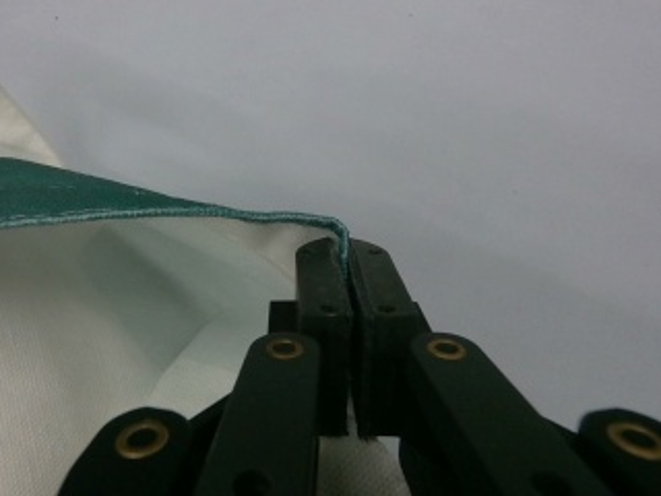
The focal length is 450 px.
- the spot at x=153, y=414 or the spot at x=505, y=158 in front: spot at x=153, y=414
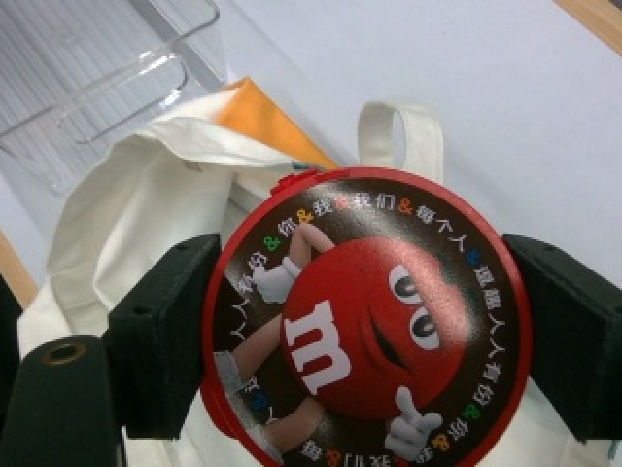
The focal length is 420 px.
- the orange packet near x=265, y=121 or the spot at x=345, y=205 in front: spot at x=345, y=205
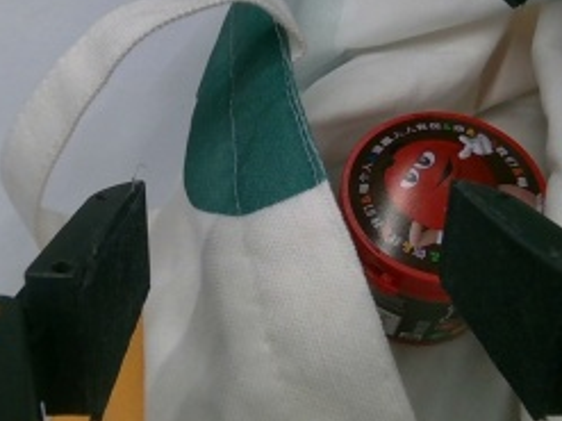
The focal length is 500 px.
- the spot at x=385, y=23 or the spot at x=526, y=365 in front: spot at x=526, y=365
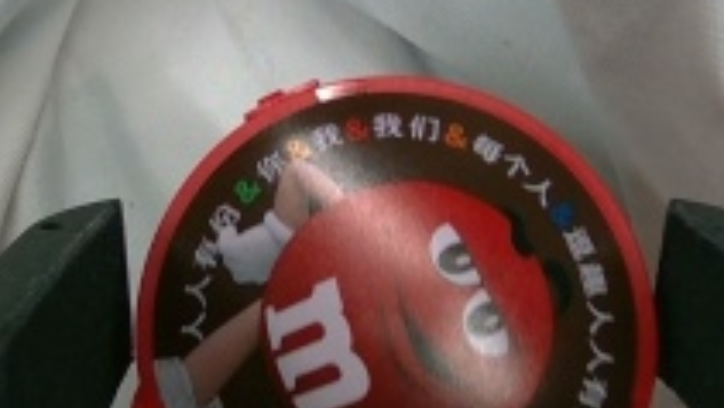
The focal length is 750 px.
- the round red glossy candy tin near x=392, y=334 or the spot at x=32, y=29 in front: round red glossy candy tin near x=392, y=334
